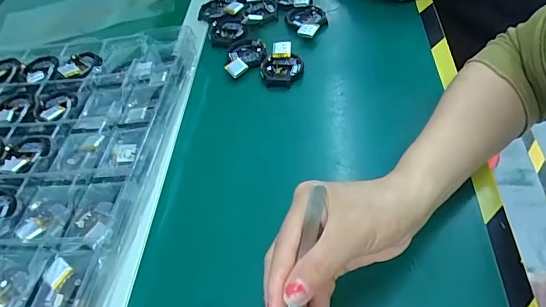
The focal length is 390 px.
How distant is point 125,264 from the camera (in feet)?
1.127

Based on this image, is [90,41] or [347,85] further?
[90,41]

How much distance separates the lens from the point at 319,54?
48.1 cm

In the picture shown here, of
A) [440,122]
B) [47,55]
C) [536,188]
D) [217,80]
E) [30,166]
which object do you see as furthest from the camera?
[536,188]

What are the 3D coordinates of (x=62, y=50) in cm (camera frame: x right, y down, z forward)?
(-28.3, -13.8, 53.1)

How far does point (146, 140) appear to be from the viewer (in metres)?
0.410

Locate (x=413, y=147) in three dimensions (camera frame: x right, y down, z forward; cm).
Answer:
(10.6, -0.4, 29.8)

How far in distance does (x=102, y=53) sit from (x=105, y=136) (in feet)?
0.487

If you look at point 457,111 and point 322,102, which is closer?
point 457,111

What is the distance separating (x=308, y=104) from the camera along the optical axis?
0.438 meters

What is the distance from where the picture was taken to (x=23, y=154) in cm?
42.9

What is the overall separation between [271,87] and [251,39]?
0.088 m

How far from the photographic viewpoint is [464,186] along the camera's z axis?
0.313 metres

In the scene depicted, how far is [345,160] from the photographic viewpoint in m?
0.378

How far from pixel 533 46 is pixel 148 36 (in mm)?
415

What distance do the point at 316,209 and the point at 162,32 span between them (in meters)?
0.353

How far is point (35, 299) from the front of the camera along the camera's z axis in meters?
0.326

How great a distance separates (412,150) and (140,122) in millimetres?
279

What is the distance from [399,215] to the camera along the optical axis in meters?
0.246

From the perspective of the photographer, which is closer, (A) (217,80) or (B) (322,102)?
(B) (322,102)

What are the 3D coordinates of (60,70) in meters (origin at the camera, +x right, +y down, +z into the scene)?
(-0.270, -0.106, 0.503)

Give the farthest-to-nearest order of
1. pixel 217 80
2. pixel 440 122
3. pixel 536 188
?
pixel 536 188, pixel 217 80, pixel 440 122

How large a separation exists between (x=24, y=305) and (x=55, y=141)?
185 millimetres
